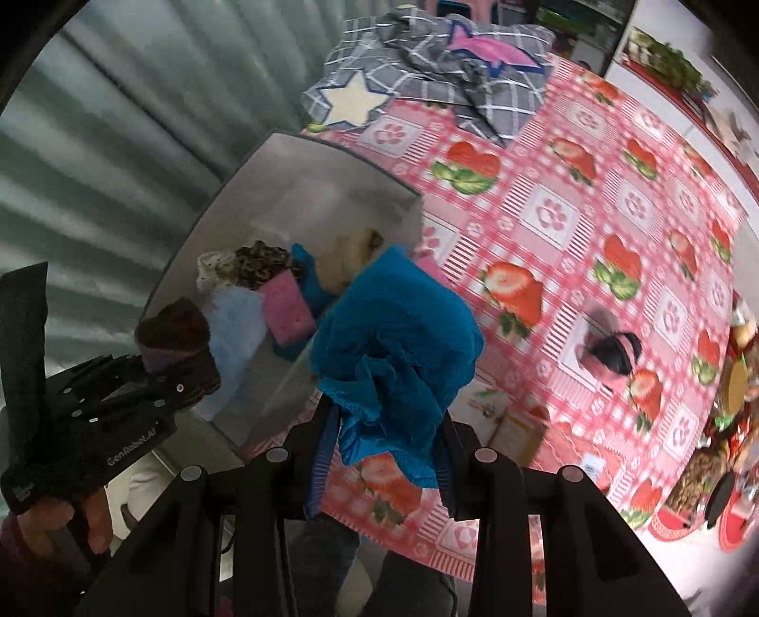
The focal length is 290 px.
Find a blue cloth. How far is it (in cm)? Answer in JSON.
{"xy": [396, 350], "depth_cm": 10.4}
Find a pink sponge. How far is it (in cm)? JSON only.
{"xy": [291, 322], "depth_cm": 27.2}
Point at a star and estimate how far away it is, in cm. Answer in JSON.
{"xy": [351, 101], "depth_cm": 34.3}
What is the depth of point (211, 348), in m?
0.249
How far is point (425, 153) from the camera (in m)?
0.337
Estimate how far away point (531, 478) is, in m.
0.070
